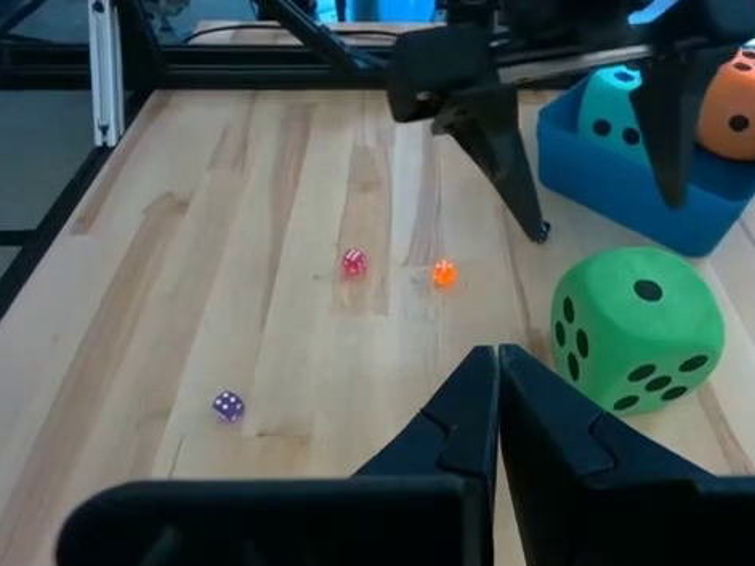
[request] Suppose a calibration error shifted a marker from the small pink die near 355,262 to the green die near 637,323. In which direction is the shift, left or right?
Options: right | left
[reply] right
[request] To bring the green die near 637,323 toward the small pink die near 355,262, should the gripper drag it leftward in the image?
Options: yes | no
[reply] yes
